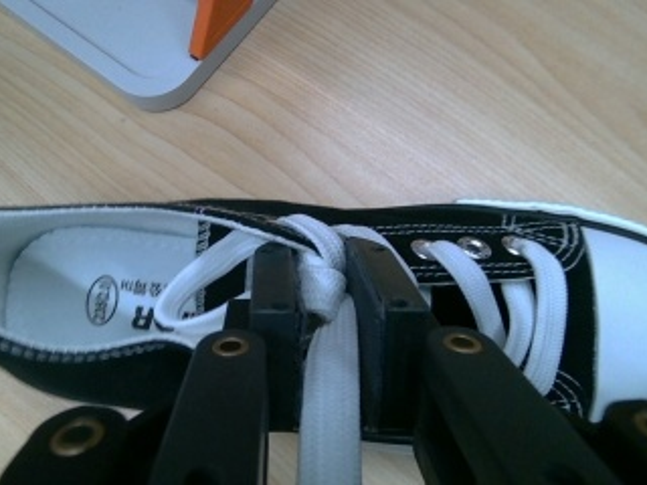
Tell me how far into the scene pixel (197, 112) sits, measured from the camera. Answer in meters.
It's about 0.201 m away.
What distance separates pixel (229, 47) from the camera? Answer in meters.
Around 0.202 m.
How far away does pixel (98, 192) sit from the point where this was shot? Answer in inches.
I'd say 7.5 in.
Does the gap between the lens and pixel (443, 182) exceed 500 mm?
No
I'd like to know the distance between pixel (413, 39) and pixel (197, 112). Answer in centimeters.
10.9 cm or so.
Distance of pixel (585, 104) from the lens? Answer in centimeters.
It's roughly 21.2 cm from the lens.
